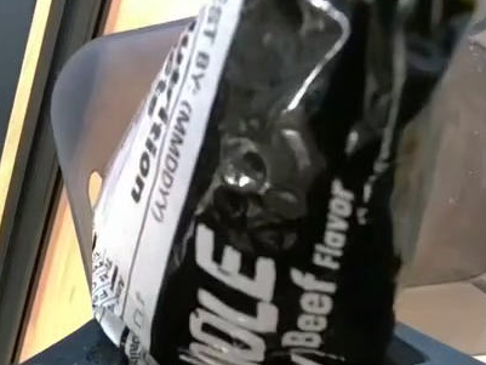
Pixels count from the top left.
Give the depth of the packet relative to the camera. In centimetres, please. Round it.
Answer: about 6 cm
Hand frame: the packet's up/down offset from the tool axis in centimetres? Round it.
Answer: up 3 cm
